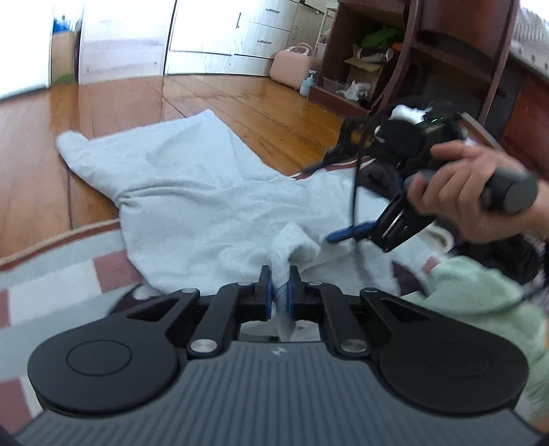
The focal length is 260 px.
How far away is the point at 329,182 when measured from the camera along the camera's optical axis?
20.49 inches

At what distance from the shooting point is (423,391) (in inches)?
1.66

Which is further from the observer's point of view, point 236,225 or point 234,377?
point 236,225

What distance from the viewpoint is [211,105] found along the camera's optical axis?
74.5 cm

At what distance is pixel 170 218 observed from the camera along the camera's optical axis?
1.026 feet

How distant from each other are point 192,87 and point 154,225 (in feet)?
2.712

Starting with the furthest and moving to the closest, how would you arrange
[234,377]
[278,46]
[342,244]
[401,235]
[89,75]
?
[278,46] > [89,75] > [342,244] > [401,235] > [234,377]

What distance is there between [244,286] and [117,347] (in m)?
0.059

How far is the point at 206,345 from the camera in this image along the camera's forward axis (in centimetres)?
6.3

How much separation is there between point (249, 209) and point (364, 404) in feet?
1.115

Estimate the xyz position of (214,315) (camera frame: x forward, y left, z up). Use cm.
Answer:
(7.9, 2.1, -3.0)

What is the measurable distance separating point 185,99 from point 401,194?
0.765 meters

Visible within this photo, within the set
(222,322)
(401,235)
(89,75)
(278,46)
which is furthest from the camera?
(278,46)

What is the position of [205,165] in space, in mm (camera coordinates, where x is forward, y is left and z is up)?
(436, 132, 105)

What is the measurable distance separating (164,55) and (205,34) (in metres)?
0.236

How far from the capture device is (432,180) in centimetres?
20.2

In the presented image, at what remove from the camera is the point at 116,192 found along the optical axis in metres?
0.312

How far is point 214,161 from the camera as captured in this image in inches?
17.97

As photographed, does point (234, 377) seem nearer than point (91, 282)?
Yes

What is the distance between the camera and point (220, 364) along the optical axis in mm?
56

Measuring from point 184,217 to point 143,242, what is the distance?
0.222 feet

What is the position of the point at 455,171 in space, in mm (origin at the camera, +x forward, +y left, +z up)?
(182, -153, 47)

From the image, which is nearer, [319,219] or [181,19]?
[319,219]
